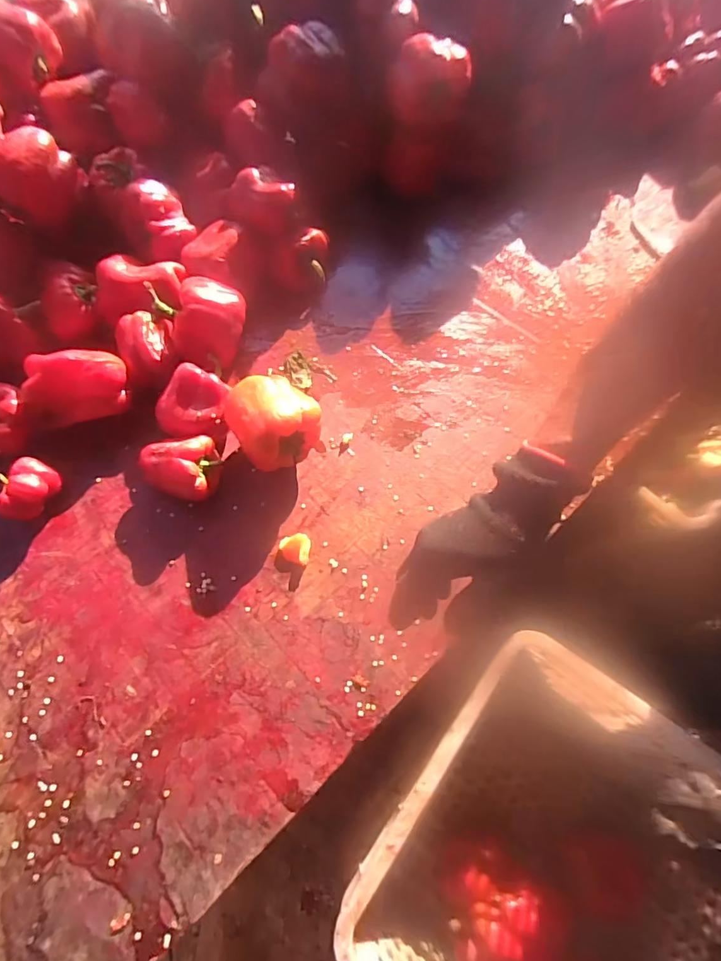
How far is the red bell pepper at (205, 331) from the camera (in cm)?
53.1
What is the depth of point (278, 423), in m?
0.458
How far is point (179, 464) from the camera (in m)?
0.471
